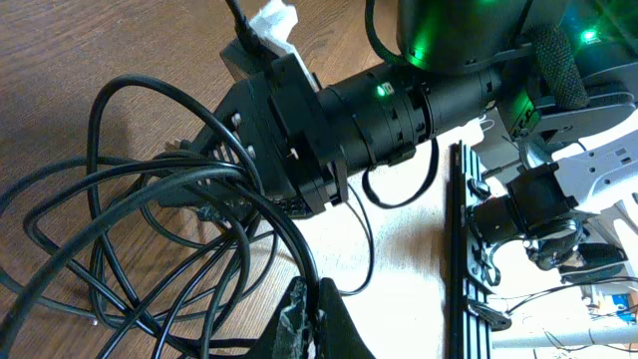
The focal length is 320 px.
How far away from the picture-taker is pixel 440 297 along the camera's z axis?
1.365 ft

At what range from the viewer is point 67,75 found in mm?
252

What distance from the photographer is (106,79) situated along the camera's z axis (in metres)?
0.270

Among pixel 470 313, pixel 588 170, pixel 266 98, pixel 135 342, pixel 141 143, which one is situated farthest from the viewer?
pixel 470 313

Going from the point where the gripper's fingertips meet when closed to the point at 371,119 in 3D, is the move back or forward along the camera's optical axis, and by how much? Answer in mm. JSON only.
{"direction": "forward", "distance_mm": 83}

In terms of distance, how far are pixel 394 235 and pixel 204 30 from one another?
0.332 meters

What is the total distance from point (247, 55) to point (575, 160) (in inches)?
15.00

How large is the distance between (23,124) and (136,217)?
0.097 meters

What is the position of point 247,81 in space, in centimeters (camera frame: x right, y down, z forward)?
(-3.8, -5.2, 16.9)

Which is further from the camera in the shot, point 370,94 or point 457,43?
point 370,94

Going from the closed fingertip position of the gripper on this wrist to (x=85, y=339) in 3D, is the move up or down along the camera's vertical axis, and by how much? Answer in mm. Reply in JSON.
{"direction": "down", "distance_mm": 63}

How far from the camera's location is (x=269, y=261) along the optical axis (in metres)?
0.288

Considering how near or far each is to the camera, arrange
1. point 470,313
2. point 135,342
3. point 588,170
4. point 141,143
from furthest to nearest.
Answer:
point 470,313 > point 588,170 > point 141,143 > point 135,342

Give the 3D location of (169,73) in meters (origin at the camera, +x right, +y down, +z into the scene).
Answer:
(-0.144, -0.103, 0.310)

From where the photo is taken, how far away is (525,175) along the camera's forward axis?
1.368 ft

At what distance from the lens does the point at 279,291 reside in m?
0.285

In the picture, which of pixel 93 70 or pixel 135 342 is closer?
pixel 135 342

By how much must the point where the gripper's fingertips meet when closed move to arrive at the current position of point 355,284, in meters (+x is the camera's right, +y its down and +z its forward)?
(0.038, 0.076, 0.245)

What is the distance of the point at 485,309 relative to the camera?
41.4 centimetres

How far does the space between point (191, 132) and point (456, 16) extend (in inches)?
9.51

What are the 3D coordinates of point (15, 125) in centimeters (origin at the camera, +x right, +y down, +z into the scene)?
(-20.6, -3.7, 21.7)

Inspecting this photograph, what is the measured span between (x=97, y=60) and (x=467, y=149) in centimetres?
58.7

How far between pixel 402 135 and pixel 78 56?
0.269 meters

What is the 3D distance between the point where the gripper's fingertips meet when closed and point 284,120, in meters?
0.091

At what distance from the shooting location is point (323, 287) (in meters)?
0.084

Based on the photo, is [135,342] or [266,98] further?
[135,342]

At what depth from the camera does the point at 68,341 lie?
189 millimetres
